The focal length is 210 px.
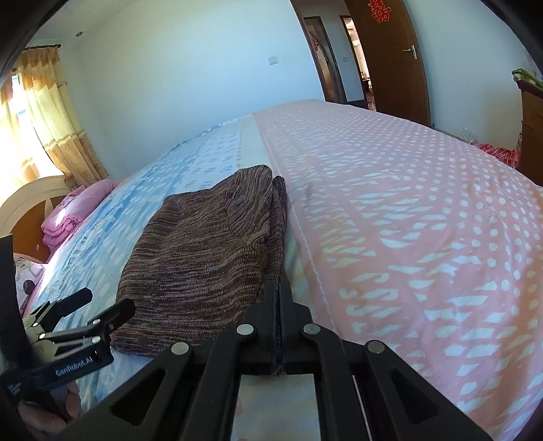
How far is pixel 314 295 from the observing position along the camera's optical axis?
5.82 inches

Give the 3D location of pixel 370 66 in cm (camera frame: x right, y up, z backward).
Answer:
(121.8, 209.8, -176.2)

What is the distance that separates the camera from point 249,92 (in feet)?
5.915

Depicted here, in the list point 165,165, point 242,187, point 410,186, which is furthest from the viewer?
point 165,165

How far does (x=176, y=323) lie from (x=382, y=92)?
2902mm

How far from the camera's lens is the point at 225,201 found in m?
0.255

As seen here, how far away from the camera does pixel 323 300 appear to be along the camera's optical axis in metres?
0.142

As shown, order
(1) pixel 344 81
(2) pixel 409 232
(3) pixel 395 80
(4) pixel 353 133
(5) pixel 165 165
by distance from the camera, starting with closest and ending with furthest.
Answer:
1. (2) pixel 409 232
2. (4) pixel 353 133
3. (5) pixel 165 165
4. (3) pixel 395 80
5. (1) pixel 344 81

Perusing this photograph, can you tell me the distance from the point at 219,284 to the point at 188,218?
13.7cm

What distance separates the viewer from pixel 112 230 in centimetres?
45.9

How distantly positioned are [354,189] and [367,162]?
0.077 meters

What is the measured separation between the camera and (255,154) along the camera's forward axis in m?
0.444

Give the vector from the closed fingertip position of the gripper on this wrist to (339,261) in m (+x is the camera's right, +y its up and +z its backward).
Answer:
(0.053, 0.014, -0.033)

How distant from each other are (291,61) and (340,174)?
2.205 m

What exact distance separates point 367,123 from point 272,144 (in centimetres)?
24.2

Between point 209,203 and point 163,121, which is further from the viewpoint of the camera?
point 163,121

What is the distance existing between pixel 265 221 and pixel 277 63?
2.270 m

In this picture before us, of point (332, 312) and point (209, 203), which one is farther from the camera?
point (209, 203)

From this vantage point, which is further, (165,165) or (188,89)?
(188,89)

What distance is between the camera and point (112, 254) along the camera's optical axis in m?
0.338

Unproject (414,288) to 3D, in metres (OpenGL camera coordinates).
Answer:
(0.100, -0.039, -0.119)

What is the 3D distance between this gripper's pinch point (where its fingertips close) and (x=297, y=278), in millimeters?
39

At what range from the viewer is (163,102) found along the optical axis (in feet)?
5.539

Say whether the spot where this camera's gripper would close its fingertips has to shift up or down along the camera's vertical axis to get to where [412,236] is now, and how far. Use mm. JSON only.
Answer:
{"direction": "up", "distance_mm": 34}

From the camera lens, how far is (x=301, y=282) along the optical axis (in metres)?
0.160

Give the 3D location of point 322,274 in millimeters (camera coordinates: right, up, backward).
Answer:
(39, -32, -159)

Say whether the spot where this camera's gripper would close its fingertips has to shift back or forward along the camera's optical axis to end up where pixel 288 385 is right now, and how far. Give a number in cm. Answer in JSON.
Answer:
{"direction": "back", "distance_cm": 2.3}
